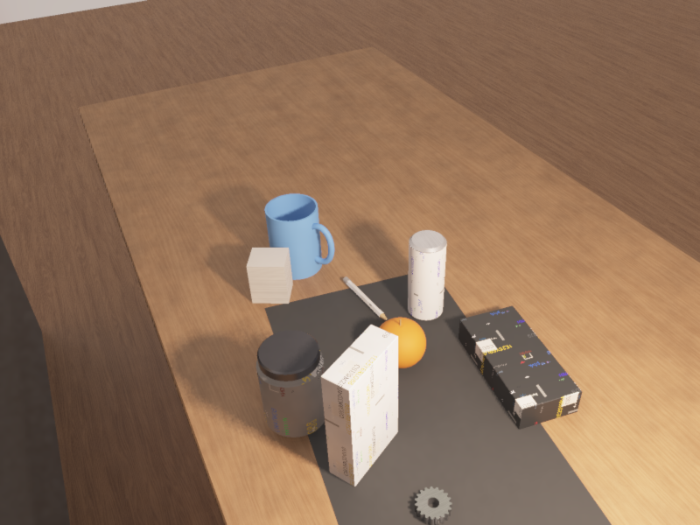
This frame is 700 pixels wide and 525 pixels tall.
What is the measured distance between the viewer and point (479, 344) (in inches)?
35.81

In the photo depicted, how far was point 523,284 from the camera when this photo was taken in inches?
42.08

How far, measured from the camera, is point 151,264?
1151 millimetres

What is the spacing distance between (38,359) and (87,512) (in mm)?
465

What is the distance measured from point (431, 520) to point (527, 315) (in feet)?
1.263

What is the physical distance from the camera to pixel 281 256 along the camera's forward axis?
40.60 inches

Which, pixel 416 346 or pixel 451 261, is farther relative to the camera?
pixel 451 261

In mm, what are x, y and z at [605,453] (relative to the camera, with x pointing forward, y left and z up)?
(809, -307, -230)

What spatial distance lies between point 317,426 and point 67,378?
1.252 metres

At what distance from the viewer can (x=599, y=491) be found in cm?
76.9

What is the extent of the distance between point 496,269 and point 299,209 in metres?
0.339

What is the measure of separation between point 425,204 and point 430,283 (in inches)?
13.38

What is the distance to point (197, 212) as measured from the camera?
1280 millimetres

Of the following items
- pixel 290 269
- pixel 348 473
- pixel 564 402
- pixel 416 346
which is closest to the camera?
pixel 348 473

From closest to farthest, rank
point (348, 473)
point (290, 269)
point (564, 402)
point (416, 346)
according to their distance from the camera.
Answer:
point (348, 473)
point (564, 402)
point (416, 346)
point (290, 269)

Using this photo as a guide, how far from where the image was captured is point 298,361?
0.789 metres

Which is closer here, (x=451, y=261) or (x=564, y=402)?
(x=564, y=402)

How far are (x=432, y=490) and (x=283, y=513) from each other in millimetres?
172

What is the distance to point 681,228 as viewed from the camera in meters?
2.300

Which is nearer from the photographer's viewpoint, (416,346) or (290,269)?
(416,346)

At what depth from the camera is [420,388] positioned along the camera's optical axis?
90.3 cm

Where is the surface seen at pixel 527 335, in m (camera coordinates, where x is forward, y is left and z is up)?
(0.920, -0.243, -0.100)

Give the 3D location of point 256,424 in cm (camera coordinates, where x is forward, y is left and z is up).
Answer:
(86.5, 12.0, -20.9)
